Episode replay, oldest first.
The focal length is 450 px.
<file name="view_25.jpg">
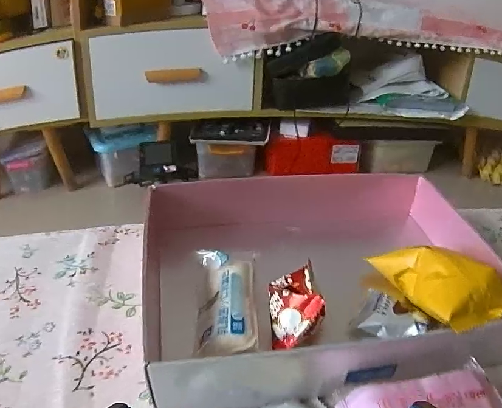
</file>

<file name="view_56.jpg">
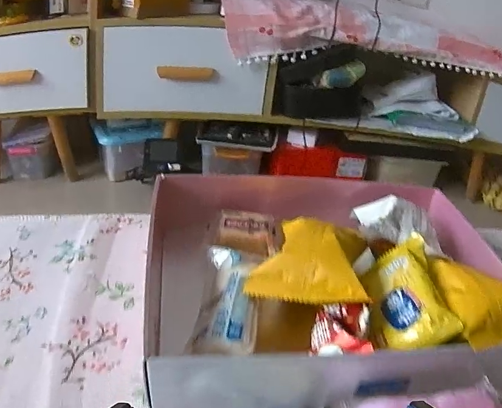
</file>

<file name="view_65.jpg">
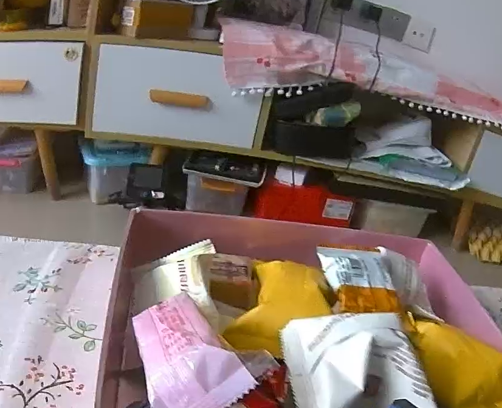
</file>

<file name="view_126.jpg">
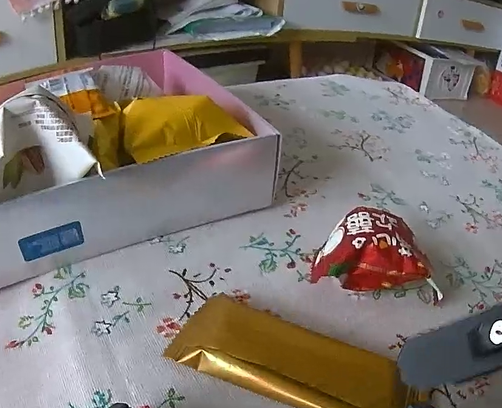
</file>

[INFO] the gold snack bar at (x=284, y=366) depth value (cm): 16
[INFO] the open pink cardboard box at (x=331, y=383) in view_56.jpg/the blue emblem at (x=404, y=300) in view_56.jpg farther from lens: blue emblem
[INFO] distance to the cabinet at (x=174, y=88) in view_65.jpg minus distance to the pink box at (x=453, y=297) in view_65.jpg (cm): 60
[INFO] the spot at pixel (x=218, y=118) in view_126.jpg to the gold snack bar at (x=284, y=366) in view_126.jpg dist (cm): 14
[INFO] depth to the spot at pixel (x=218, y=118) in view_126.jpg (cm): 24
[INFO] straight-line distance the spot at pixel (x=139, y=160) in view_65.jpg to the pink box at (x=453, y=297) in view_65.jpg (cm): 82
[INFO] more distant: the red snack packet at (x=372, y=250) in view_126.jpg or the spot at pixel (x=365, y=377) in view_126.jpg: red snack packet at (x=372, y=250) in view_126.jpg
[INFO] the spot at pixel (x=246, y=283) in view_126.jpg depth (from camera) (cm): 21
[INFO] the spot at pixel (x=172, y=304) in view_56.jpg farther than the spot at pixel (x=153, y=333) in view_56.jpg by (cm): 5
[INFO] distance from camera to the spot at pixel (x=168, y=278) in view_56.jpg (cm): 31
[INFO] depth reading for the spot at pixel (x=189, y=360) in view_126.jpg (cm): 17
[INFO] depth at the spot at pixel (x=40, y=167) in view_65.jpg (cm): 104
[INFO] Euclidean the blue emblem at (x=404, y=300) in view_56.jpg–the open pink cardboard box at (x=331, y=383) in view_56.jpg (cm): 7
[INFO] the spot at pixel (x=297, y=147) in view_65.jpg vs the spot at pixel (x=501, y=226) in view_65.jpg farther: spot at pixel (x=501, y=226) in view_65.jpg
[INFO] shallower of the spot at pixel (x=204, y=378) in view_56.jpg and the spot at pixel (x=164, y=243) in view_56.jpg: spot at pixel (x=204, y=378) in view_56.jpg
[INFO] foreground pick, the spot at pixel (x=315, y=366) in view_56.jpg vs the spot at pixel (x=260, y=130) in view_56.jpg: spot at pixel (x=315, y=366) in view_56.jpg
